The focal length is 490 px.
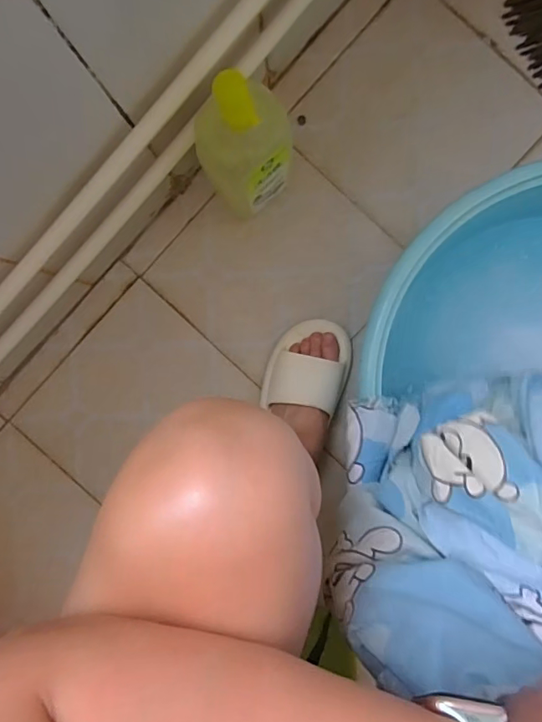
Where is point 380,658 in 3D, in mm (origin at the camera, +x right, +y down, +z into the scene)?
(86, 234, 382)

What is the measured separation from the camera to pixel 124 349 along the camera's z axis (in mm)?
748

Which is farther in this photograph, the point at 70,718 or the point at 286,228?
the point at 286,228

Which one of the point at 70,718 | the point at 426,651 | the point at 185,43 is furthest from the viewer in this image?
the point at 185,43

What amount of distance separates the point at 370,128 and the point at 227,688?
73.0cm

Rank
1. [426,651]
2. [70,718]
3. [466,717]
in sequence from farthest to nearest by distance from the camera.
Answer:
[426,651] > [466,717] > [70,718]

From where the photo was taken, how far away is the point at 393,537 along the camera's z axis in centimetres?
45.0

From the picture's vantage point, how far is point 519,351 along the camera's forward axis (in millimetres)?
704

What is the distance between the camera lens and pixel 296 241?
28.60 inches

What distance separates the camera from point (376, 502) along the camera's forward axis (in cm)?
48.3

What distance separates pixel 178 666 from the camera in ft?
0.673

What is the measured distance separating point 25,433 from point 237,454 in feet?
2.026

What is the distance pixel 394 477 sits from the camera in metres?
0.490

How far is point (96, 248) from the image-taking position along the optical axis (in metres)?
0.617

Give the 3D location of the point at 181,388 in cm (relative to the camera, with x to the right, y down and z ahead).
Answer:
(-13.7, 4.2, 74.8)

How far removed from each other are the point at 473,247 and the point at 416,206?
10.6cm

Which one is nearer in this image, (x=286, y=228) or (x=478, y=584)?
(x=478, y=584)

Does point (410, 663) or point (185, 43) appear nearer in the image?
point (410, 663)

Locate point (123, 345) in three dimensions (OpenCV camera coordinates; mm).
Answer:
(-227, -24, 748)

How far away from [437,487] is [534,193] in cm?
44.6

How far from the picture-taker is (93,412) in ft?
2.466

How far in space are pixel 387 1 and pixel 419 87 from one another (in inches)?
5.26

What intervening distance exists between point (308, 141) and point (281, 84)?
0.301 feet
